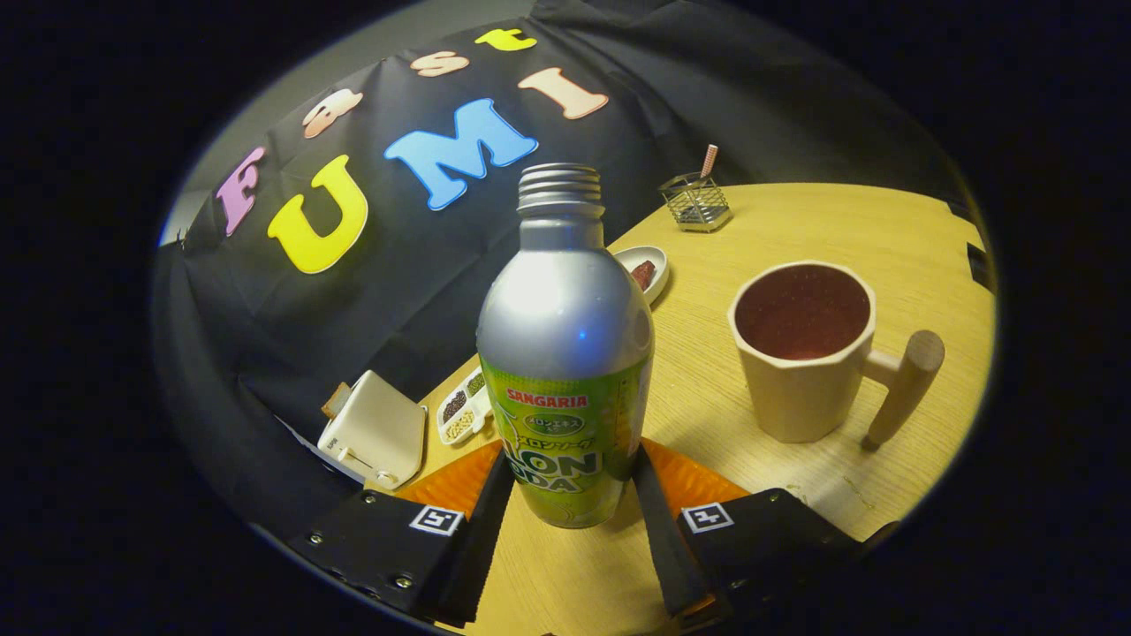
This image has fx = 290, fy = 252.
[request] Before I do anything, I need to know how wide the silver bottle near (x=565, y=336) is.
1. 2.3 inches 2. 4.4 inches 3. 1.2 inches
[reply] 1
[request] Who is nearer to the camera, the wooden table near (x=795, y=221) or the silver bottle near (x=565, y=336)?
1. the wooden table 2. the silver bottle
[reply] 2
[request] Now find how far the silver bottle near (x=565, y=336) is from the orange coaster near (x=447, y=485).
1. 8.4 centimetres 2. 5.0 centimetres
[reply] 1
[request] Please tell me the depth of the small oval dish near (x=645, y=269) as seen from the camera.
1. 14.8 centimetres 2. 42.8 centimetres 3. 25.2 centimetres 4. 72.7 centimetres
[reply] 2
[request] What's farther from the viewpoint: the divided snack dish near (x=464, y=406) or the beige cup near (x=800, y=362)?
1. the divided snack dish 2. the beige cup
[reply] 1
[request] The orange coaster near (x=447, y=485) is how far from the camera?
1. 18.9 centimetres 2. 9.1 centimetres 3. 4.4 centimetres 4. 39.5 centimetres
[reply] 2
